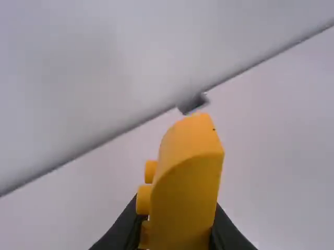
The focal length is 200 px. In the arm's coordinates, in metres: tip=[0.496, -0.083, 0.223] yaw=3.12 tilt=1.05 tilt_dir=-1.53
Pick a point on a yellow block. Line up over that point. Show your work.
Yellow block: at (183, 193)
Spot straight below the gripper: (172, 200)
Offset right in the image ≈ 0.008 m
Offset up in the image ≈ -0.008 m, after correcting for the viewing angle (in raw pixels, the point is above the landing spot)
Image right, in the arm's axes = (cos(yaw), sin(yaw)) = (cos(3.12), sin(3.12)) = (-1.000, 0.022)
Image up, in the arm's axes = (-sin(yaw), cos(yaw)) = (-0.022, -1.000)
Move = offset right × image right + offset up × image up = 0.008 × (-1.000, 0.022) + (-0.008) × (-0.022, -1.000) = (-0.008, 0.008) m
Goal = tip + move = (0.496, -0.083) + (-0.008, 0.008) = (0.488, -0.075) m
Distance to move = √((-0.008)² + 0.008²) = 0.011 m
Lined up before moving (within 0.02 m)? 0.011 < 0.02, so yes
